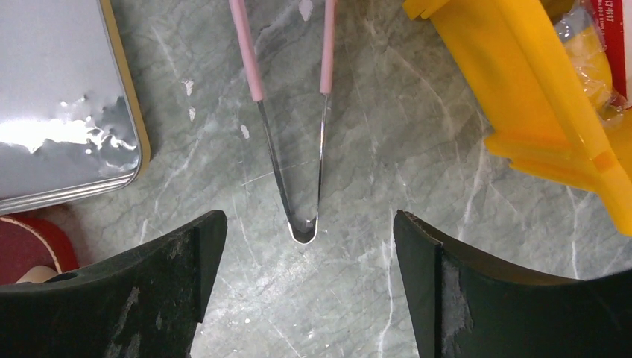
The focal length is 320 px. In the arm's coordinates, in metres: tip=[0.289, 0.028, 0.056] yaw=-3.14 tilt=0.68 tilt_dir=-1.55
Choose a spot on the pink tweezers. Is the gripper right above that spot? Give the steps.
Pink tweezers: at (303, 229)
Where the gripper would land: (314, 193)
Error right in the image ≈ -0.006 m
Error up in the image ≈ -0.023 m
Image right, in the arm's axes = (cos(yaw), sin(yaw)) = (cos(-3.14), sin(-3.14)) = (-1.000, -0.002)
Image up, in the arm's axes = (-sin(yaw), cos(yaw)) = (0.002, -1.000)
Move = error right * image right + error up * image up = -0.006 * (-1.000, -0.002) + (-0.023) * (0.002, -1.000) = (0.006, 0.023) m
New position = tip + move = (0.289, 0.028) + (0.006, 0.023) = (0.295, 0.051) m
Length of the move = sqrt(0.006^2 + 0.023^2) = 0.024 m
Lined up (within 0.02 m)? 0.024 >= 0.02, so no
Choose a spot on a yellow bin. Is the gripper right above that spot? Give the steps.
Yellow bin: at (556, 142)
Where the gripper would land: (314, 193)
Error right in the image ≈ 0.102 m
Error up in the image ≈ 0.037 m
Image right, in the arm's axes = (cos(yaw), sin(yaw)) = (cos(-3.14), sin(-3.14)) = (-1.000, -0.002)
Image up, in the arm's axes = (-sin(yaw), cos(yaw)) = (0.002, -1.000)
Move = error right * image right + error up * image up = 0.102 * (-1.000, -0.002) + 0.037 * (0.002, -1.000) = (-0.102, -0.037) m
New position = tip + move = (0.289, 0.028) + (-0.102, -0.037) = (0.187, -0.009) m
Length of the move = sqrt((-0.102)^2 + (-0.037)^2) = 0.109 m
Lined up (within 0.02 m)? 0.109 >= 0.02, so no
